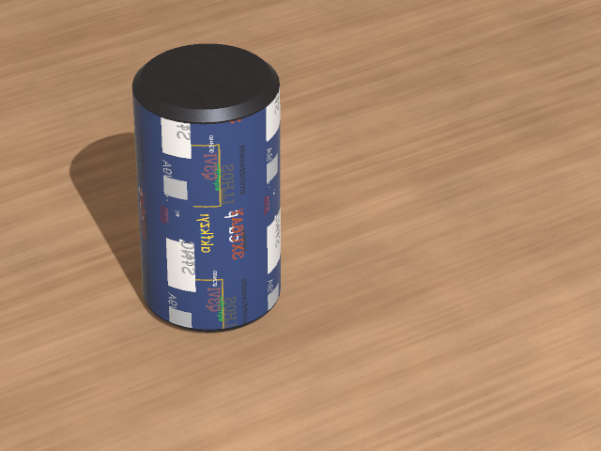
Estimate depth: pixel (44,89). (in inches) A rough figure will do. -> Around 46 inches
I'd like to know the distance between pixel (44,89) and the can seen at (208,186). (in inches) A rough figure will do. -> Around 10 inches
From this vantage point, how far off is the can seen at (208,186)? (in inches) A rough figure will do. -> Around 37 inches
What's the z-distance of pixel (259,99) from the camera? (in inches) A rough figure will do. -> Around 36 inches
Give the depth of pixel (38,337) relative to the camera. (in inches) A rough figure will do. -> Around 38 inches
